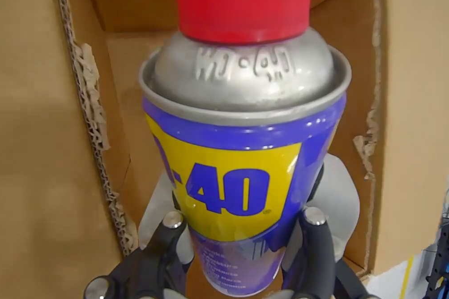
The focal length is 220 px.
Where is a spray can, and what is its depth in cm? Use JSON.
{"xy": [245, 98], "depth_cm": 5.4}
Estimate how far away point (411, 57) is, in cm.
18.8
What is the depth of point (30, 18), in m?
0.088
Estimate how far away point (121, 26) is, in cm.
21.6
